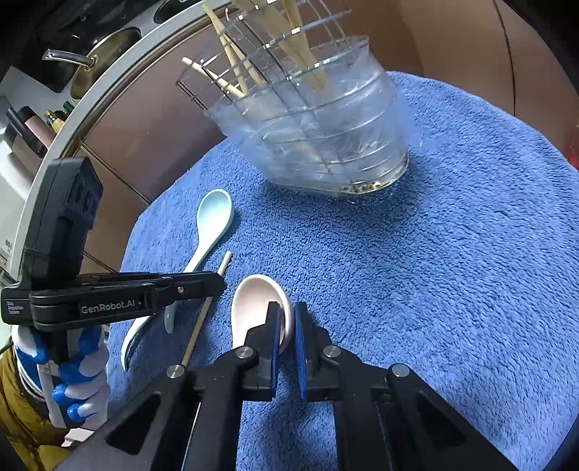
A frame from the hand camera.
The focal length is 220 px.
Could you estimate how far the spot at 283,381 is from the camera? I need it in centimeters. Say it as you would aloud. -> eleven centimetres
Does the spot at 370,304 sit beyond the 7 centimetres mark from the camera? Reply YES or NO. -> YES
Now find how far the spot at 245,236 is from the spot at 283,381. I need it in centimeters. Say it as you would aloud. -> thirteen centimetres
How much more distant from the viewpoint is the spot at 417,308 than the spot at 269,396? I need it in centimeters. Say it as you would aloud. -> three centimetres
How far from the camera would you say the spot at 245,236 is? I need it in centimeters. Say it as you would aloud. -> twenty centimetres
